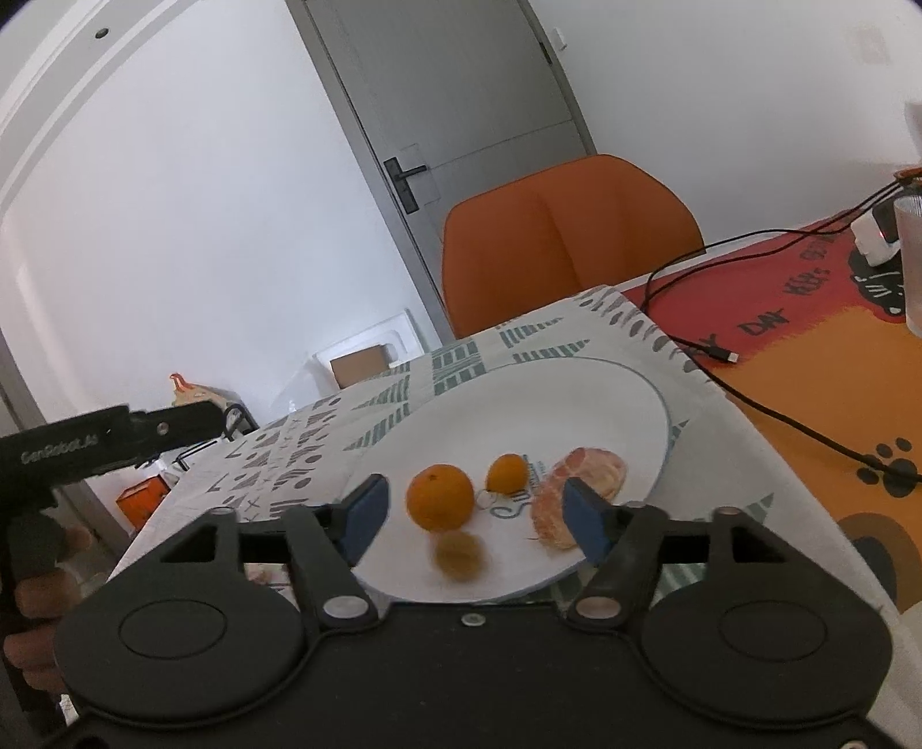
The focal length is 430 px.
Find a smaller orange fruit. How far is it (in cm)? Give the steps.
Position in the image: (507, 477)
Edge pixels: (504, 494), (511, 454)
Apparent size = √((511 - 504)² + (494 - 454)²) = 41 px
True size ≈ 2.5 cm
Distance from the camera = focal length · true size / apparent size = 430 · 2.5 / 41 = 26.2 cm
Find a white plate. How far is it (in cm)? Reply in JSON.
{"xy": [545, 409], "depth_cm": 30.3}
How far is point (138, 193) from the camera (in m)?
1.413
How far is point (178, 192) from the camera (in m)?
1.450
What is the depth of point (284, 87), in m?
1.328
